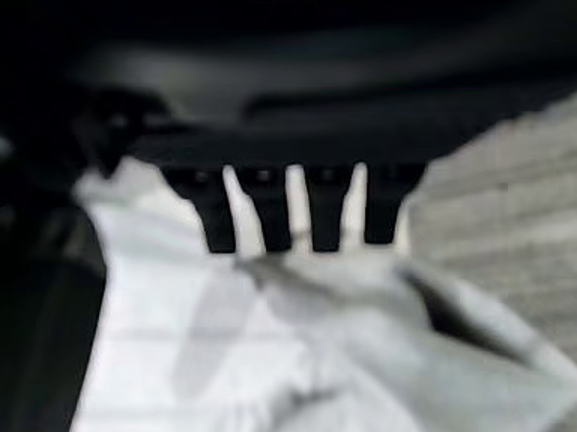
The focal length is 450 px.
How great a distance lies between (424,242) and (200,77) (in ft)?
1.80

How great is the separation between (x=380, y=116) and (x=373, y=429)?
197mm

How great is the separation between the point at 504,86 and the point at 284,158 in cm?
3.5

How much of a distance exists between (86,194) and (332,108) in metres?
0.21

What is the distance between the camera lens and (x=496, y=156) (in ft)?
1.79

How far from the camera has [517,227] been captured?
1.701ft

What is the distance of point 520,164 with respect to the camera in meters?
0.53

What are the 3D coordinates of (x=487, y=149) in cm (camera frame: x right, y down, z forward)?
(24.4, -8.1, 55.6)

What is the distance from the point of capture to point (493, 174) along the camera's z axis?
544 millimetres

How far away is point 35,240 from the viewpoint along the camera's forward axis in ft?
0.27

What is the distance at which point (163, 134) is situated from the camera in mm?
76

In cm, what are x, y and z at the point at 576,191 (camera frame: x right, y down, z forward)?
(32.2, -2.7, 49.5)

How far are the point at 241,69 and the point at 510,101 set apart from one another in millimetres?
36

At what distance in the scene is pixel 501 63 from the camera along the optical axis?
0.06 metres

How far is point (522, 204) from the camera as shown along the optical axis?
0.52 metres

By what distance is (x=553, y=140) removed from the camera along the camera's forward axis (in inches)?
20.38

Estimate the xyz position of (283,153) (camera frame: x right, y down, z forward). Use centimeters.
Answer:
(-0.1, -1.0, 7.8)
